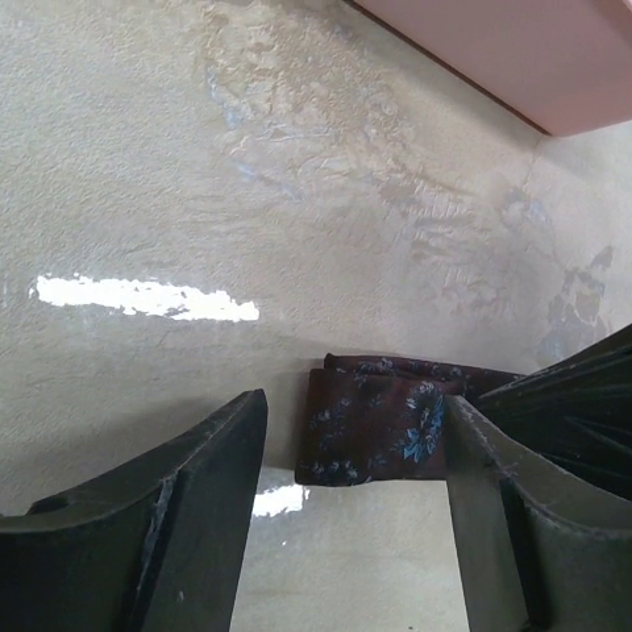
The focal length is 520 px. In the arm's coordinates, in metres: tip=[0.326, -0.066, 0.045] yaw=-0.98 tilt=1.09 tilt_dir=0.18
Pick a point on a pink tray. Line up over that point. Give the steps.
Pink tray: at (576, 65)
Where the gripper would land: (326, 402)
Gap right in the image ≈ 0.109 m
Gap up in the image ≈ 0.144 m
Image right, in the arm's axes = (cos(yaw), sin(yaw)) = (cos(-0.98), sin(-0.98)) = (0.557, -0.830)
Image up, in the arm's axes = (-sin(yaw), cos(yaw)) = (0.830, 0.557)
Move = gap right × image right + gap up × image up = 0.109 × (0.557, -0.830) + 0.144 × (0.830, 0.557) = (0.180, -0.010) m
Target = tip + move = (0.326, -0.066) + (0.180, -0.010) = (0.506, -0.076) m
Length of the move = √(0.180² + (-0.010)²) = 0.180 m
Lined up to begin with (within 0.02 m)? 0.180 ≥ 0.02, so no
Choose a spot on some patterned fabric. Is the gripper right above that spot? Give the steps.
Patterned fabric: at (374, 408)
Where the gripper would land: (326, 402)
Gap right in the image ≈ 0.015 m
Gap up in the image ≈ -0.001 m
Image right, in the arm's axes = (cos(yaw), sin(yaw)) = (cos(-0.98), sin(-0.98)) = (0.557, -0.830)
Image up, in the arm's axes = (-sin(yaw), cos(yaw)) = (0.830, 0.557)
Move = gap right × image right + gap up × image up = 0.015 × (0.557, -0.830) + (-0.001) × (0.830, 0.557) = (0.008, -0.013) m
Target = tip + move = (0.326, -0.066) + (0.008, -0.013) = (0.334, -0.079) m
Length of the move = √(0.008² + (-0.013)²) = 0.015 m
Lined up (within 0.02 m)? 0.015 < 0.02, so yes
